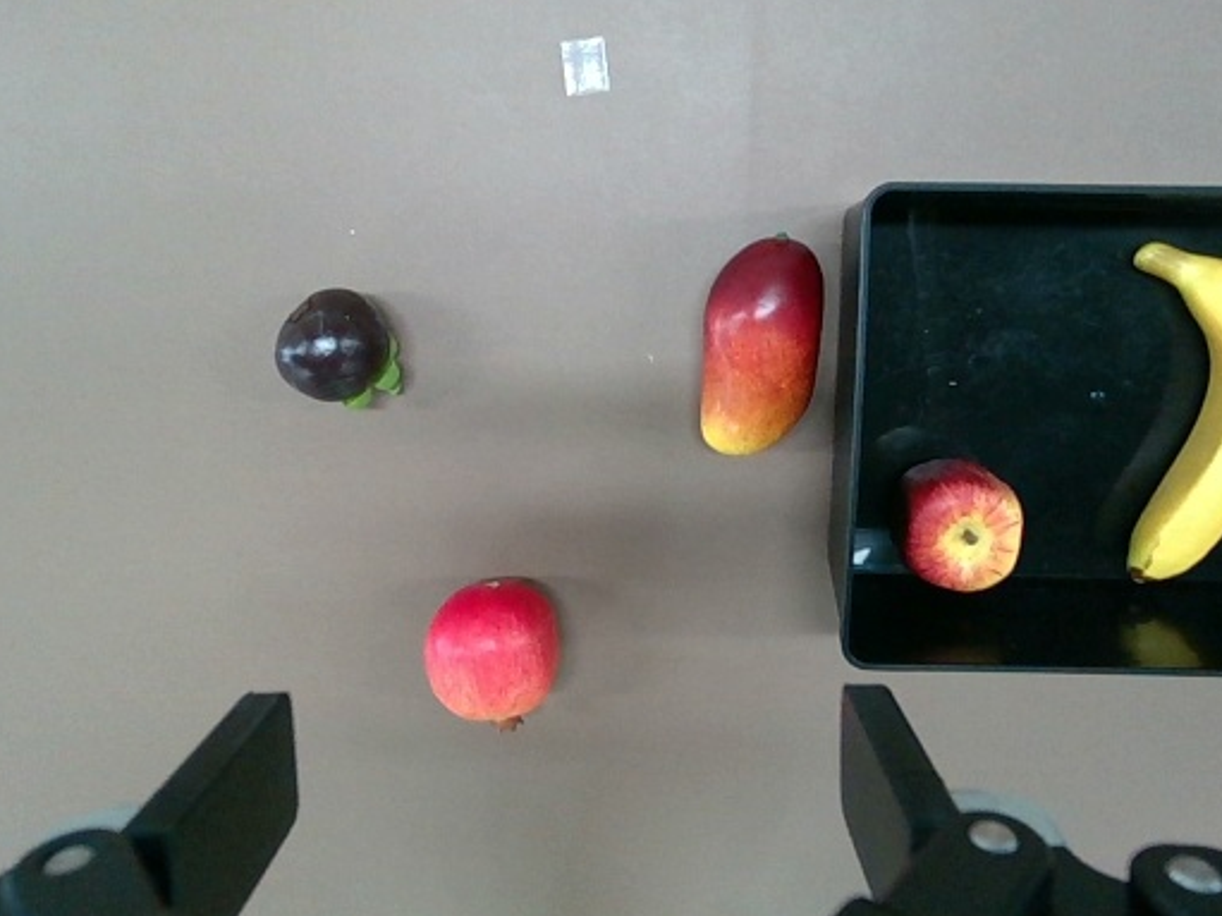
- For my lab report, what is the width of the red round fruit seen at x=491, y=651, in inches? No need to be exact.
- 3 inches
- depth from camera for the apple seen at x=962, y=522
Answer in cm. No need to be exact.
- 49 centimetres
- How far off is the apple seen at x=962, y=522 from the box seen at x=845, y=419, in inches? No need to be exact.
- 3 inches
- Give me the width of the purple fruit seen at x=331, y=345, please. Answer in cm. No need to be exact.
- 6 centimetres
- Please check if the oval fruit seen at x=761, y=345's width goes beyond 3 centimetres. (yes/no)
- yes
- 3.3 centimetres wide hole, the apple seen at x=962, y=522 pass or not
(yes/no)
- no
